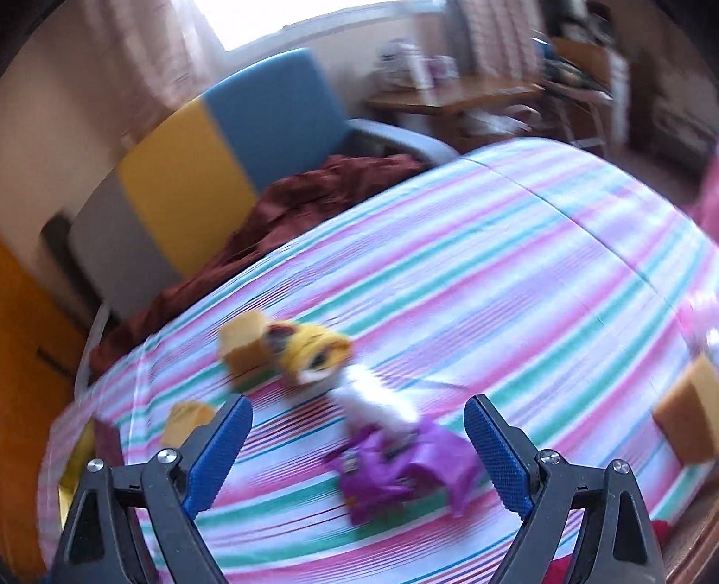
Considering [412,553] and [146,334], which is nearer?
[412,553]

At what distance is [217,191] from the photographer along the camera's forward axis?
2.587ft

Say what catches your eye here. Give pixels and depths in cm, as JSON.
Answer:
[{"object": "tan sponge-like block", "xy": [243, 348], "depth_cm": 27.5}, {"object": "striped tablecloth", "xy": [520, 269], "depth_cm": 26.2}]

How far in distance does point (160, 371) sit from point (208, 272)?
0.636 feet

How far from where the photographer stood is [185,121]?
0.66 metres

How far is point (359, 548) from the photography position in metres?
0.14

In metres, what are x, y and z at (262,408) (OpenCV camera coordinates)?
(-0.097, 0.115, 0.256)

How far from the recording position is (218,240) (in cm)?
86.6

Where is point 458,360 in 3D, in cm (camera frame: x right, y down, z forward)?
(8.4, 5.7, 22.5)

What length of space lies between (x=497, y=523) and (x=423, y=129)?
116.7 cm

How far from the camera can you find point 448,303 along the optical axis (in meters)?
0.27

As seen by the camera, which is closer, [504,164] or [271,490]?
[271,490]

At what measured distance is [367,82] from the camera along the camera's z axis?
3.326ft

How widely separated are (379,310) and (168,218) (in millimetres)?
850

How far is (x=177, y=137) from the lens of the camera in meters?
0.68

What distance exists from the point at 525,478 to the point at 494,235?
297 millimetres

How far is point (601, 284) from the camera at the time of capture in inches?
8.41

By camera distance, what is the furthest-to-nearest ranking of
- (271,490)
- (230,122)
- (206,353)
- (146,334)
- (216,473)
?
(230,122)
(146,334)
(206,353)
(271,490)
(216,473)
